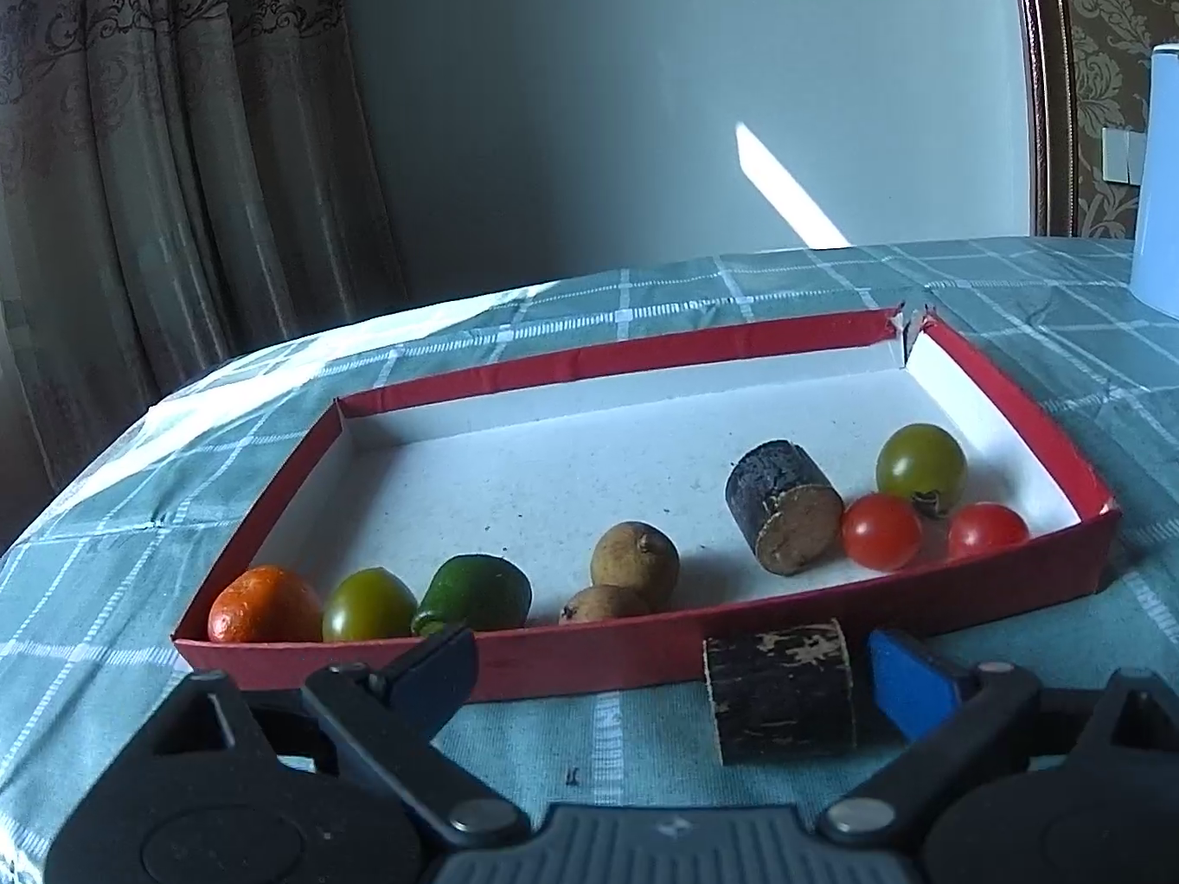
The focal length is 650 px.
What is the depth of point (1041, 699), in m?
0.09
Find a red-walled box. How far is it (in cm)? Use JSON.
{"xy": [516, 459], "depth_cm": 29.8}
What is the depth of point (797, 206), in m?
1.03
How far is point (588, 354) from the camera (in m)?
0.32
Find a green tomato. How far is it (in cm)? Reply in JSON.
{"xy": [372, 607], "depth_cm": 17.8}
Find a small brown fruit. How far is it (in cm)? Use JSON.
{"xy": [631, 556], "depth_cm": 19.5}
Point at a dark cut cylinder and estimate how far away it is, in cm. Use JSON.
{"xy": [785, 506], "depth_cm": 20.0}
